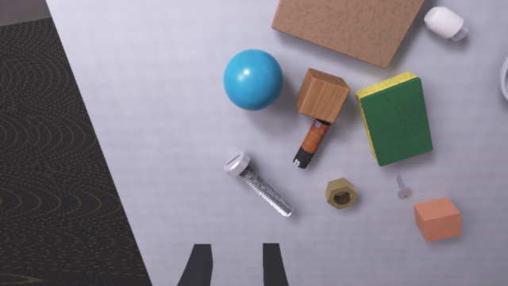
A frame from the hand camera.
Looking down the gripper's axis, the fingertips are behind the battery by 238 mm.
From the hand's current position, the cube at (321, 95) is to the right.
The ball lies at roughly 284 mm from the camera.
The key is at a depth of 419 mm.
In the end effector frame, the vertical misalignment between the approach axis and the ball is 28 mm up.
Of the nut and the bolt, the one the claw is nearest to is the bolt.
